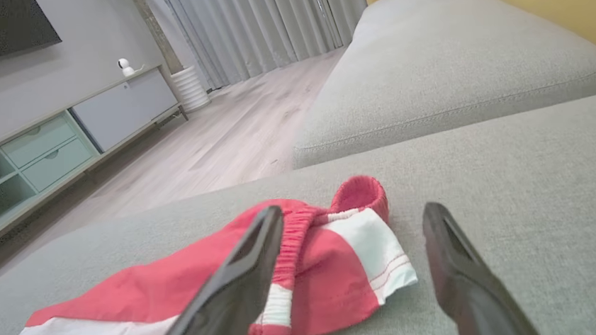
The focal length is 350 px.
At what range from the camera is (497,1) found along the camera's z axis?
3.163 ft

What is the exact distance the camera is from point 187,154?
2202mm

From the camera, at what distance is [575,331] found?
0.443ft

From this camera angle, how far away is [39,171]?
6.656 ft

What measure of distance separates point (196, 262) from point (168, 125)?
328.8 centimetres

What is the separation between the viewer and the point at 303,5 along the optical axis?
3.47 meters

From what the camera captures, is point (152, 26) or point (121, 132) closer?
point (121, 132)

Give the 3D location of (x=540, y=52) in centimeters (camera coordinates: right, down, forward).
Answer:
(37.7, -18.2, 50.5)

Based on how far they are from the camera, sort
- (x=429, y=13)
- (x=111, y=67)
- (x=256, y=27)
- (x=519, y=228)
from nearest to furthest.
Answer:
(x=519, y=228)
(x=429, y=13)
(x=111, y=67)
(x=256, y=27)

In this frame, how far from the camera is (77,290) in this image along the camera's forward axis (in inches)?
14.68

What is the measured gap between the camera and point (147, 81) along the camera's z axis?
111.88 inches

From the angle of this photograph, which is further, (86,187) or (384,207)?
(86,187)

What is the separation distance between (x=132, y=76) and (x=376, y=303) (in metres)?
2.90

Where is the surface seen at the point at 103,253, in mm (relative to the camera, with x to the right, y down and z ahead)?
(-223, 101, 431)

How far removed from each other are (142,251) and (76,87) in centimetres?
274.7

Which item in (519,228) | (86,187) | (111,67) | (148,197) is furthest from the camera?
(111,67)

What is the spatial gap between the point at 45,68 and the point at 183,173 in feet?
4.57

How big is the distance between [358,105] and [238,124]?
1821 mm

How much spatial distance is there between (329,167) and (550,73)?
0.36m

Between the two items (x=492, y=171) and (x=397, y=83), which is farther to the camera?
(x=397, y=83)

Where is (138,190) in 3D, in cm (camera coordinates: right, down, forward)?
(-82.1, 12.6, 194.7)

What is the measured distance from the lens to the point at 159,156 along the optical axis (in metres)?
2.41

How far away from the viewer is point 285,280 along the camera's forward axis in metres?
0.18
